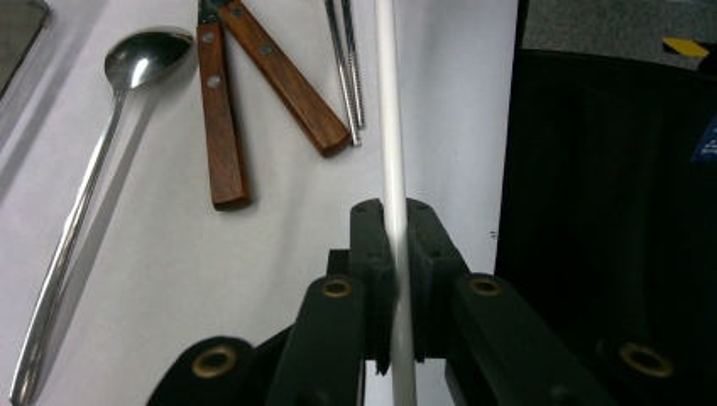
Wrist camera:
In this image, the depth of the spoon at column 102, row 144 is roughly 6.3 in.
The distance between the lens and the long thin white stick at column 388, row 127 is 4.0 in.
The distance from the spoon at column 102, row 144 to the long thin white stick at column 388, row 127 is 5.4 in.
